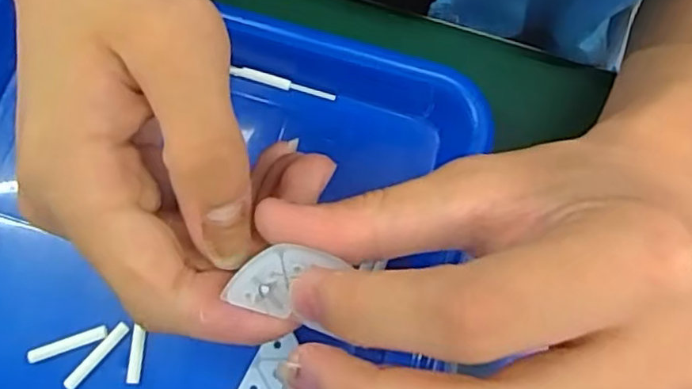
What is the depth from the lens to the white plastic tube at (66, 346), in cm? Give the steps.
Edges: (26, 359), (108, 330)
True size parallel to the image plane ≈ 3.7 cm
Size in pixels = √((108 - 26)² + (359 - 330)²) = 87 px
Focal length ≈ 620 px
Depth = focal length · true size / size in pixels = 620 · 3.7 / 87 = 26.4 cm
